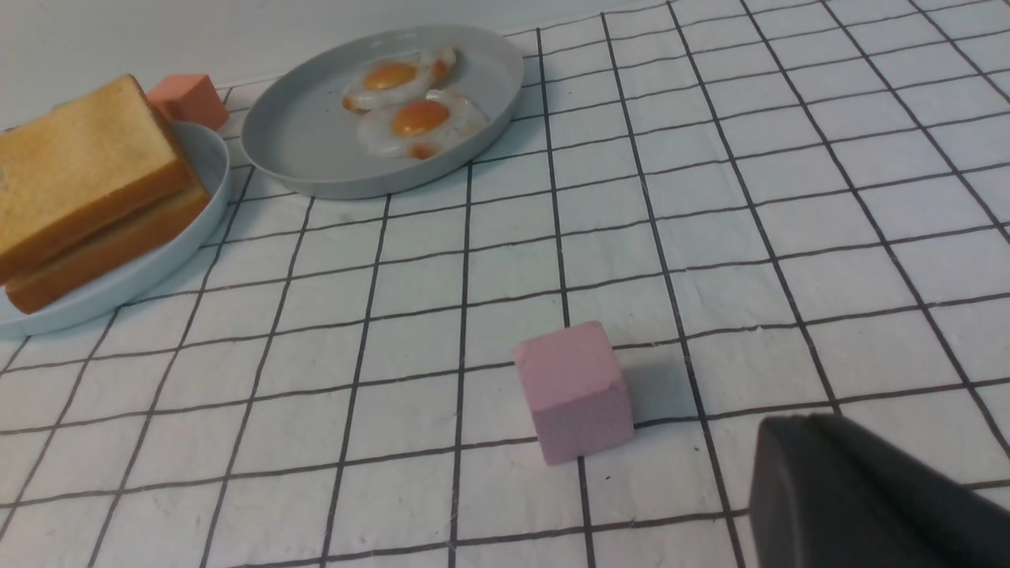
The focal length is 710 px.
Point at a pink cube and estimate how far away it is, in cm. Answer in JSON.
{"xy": [566, 361], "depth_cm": 25.6}
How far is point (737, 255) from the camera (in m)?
0.33
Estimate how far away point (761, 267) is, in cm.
31.7
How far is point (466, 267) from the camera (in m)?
0.36
